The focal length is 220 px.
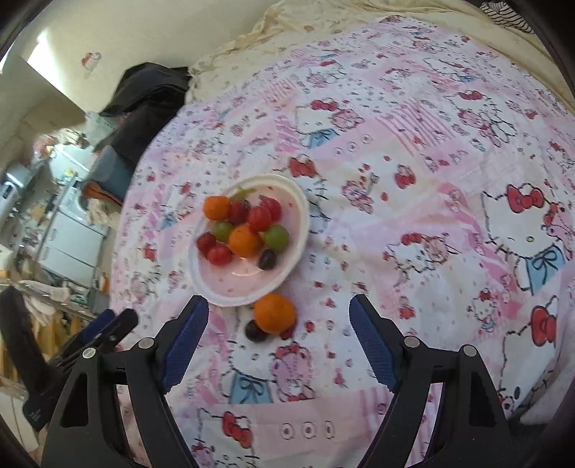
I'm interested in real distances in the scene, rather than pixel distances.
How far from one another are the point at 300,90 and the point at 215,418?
0.580 metres

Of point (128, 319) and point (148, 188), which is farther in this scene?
point (148, 188)

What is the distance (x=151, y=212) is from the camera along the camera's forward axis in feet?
1.419

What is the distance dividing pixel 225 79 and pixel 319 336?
106.4cm

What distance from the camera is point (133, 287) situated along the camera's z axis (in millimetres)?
376

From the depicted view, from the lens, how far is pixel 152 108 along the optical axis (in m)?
0.814

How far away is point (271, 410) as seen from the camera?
173 mm

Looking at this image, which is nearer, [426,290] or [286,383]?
[426,290]

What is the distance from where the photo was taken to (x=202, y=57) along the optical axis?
3.449 ft

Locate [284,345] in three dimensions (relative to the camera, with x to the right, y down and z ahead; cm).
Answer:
(0.6, 10.9, 20.9)

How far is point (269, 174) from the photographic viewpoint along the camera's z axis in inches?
12.42

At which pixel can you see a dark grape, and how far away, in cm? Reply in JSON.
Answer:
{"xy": [256, 332], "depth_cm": 22.2}

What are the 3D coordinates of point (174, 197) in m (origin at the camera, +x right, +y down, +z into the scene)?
(-0.227, -0.091, 0.443)

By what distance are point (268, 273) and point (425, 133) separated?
27.3 cm

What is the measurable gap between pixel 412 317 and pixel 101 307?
173.4 cm

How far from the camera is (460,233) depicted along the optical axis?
0.161m

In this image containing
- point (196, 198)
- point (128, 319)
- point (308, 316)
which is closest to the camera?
point (128, 319)

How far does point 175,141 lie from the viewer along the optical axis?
0.568m
